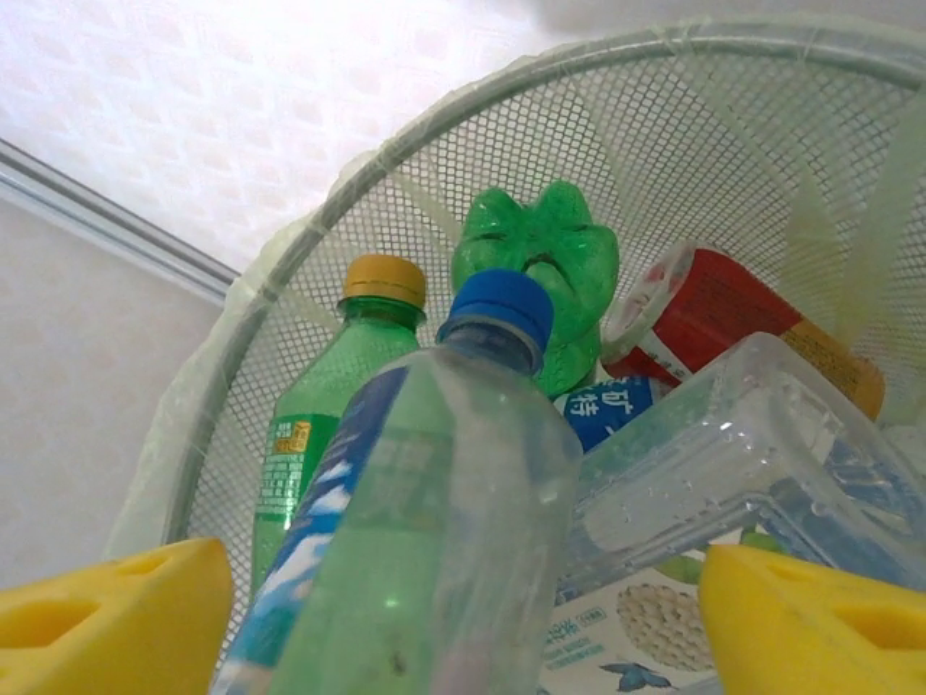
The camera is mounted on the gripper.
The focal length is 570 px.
Report the blue cap at (x=501, y=304)'s offset above or below the gripper's aim line in the gripper's frame.
=> up 2.1 cm
Looking at this photo, what's the depth of the yellow cap at (x=385, y=278)?
=> 18.7 cm
Tell me whether the jaws would still fall short of the blue cap at (x=501, y=304) once pushed 20 cm along their axis. (Y/N)
=> N
vertical offset, wrist-cam image, gripper line to the bin at (x=695, y=145)
=> up 5.6 cm
Side of the bin at (x=695, y=145) with respect to the end effector: left or right?
=> right
How far must the arm move sideways so the gripper is aligned with the blue cap at (x=501, y=304)?
=> right 0.9 cm
on the wrist cam picture how far up or down is the yellow cap at (x=385, y=278) from where the fingers aim
=> up 1.5 cm
